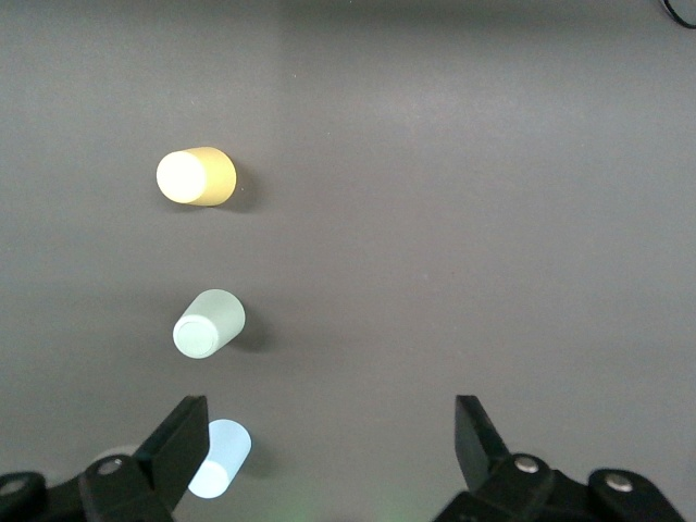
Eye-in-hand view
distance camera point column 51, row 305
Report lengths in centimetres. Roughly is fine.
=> ~59 centimetres
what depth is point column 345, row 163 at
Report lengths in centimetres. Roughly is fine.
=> ~54 centimetres
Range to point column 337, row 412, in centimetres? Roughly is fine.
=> ~62 centimetres
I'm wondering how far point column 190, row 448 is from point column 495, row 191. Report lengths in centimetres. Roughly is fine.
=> ~50 centimetres
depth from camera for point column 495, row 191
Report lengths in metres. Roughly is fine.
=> ~0.55 metres
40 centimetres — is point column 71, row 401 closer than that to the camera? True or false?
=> False
